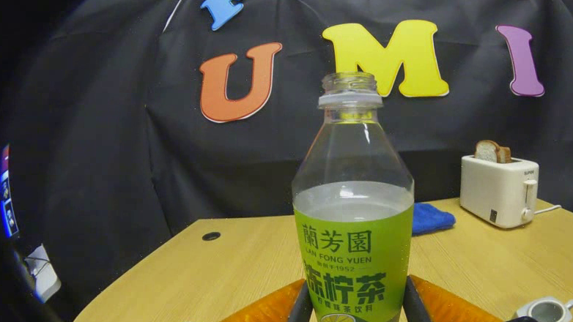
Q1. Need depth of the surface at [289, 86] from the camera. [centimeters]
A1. 65.2 cm

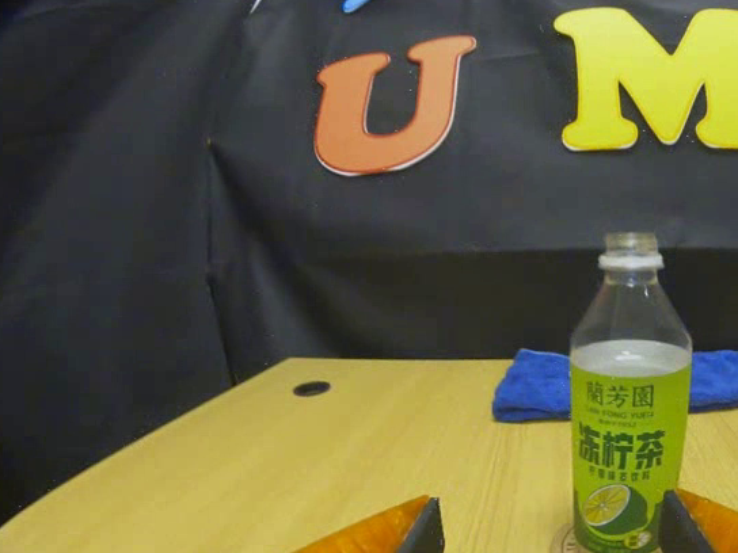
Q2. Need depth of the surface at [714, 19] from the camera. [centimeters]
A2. 40.5 cm

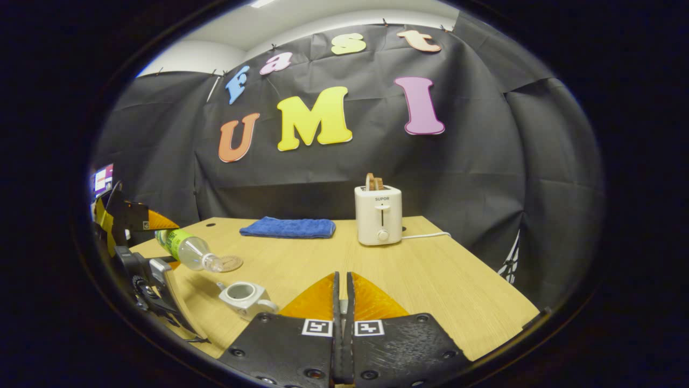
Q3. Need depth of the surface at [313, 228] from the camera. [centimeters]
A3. 57.0 cm

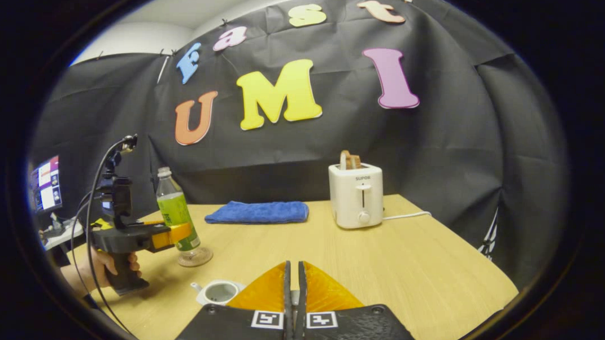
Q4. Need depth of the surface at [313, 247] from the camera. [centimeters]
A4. 35.5 cm

